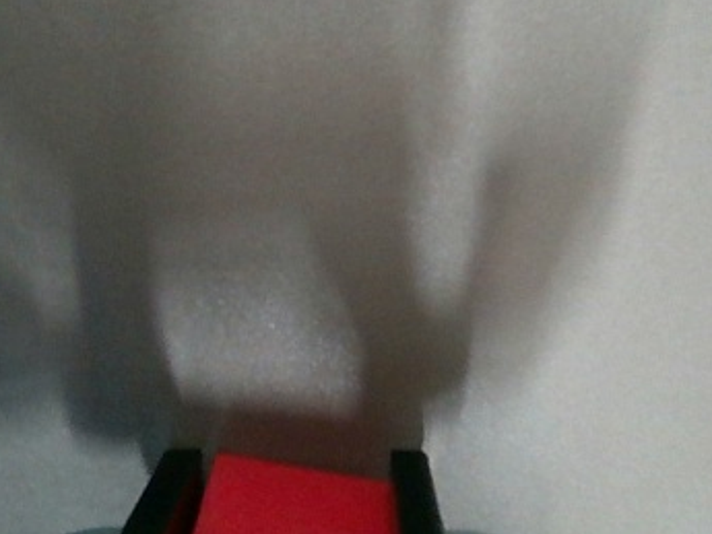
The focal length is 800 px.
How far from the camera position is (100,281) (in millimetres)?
133

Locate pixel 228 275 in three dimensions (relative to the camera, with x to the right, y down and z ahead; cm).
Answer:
(-2.1, 0.1, 13.4)

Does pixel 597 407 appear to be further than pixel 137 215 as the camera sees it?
Yes

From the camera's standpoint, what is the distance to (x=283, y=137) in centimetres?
12.4

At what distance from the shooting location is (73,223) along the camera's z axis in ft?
0.420

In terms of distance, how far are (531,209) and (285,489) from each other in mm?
65

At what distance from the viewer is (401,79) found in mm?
121

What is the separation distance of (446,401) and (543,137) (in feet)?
0.174

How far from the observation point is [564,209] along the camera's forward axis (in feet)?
0.438

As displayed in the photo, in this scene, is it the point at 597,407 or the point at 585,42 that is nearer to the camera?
the point at 585,42

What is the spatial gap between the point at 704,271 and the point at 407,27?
0.228 feet

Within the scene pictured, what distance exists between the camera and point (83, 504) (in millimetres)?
155

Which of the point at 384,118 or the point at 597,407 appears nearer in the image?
the point at 384,118

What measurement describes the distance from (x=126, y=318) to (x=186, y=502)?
1.40 inches

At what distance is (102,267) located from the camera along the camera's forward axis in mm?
132

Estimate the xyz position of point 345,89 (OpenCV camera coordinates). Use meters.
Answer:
(-0.002, -0.027, 0.121)

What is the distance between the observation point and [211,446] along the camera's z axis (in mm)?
153

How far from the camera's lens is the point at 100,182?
0.125 m

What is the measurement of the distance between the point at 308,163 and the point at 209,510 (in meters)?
0.061

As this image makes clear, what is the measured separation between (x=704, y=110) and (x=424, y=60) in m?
0.047

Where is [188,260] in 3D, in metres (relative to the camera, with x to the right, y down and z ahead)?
(-0.028, -0.001, 0.133)
